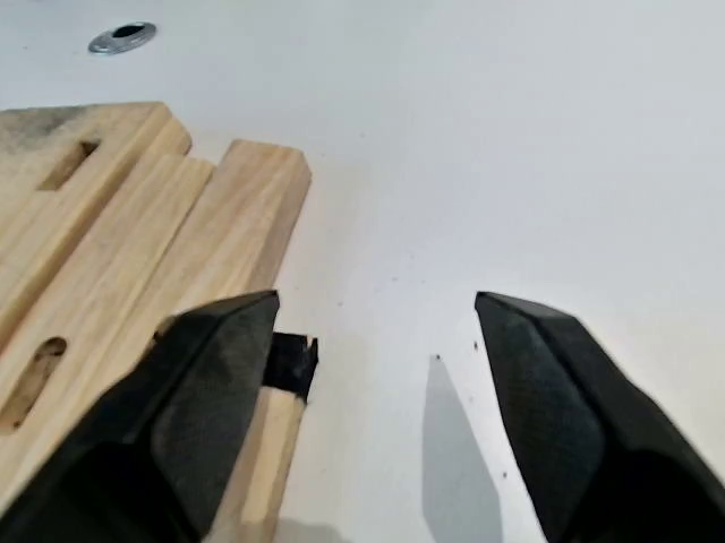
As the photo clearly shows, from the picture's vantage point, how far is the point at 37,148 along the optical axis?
174 mm

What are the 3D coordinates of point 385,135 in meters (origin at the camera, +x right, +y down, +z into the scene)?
(0.010, -0.085, 0.188)

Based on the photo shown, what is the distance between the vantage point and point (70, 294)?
0.123 m

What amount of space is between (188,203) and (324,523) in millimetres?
128

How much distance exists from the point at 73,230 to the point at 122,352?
0.066 m

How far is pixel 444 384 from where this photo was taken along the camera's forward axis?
11.8 cm

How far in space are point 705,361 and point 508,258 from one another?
2.81 inches

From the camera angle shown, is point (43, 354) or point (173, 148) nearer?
point (43, 354)

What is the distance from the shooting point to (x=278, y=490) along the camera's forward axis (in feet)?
0.344

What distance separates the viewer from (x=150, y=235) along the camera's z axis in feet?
0.441

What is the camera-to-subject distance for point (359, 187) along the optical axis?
171mm

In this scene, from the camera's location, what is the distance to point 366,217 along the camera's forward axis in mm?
160

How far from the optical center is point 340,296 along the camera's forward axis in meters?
0.140

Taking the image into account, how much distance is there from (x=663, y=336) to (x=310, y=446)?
12.5 cm

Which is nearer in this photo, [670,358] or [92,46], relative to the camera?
[670,358]

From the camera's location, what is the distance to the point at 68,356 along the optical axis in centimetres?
11.1

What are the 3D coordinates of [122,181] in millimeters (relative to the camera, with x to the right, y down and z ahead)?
(-110, -50, 156)

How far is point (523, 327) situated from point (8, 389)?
15.1cm

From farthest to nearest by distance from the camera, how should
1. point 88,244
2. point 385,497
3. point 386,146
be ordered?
point 386,146 → point 88,244 → point 385,497

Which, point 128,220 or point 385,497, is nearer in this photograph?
point 385,497

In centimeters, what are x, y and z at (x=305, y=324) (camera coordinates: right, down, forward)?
(-2.4, 1.3, 13.6)

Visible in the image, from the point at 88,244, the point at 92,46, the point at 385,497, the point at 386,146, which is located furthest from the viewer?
the point at 92,46

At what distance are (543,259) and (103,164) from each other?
199 millimetres
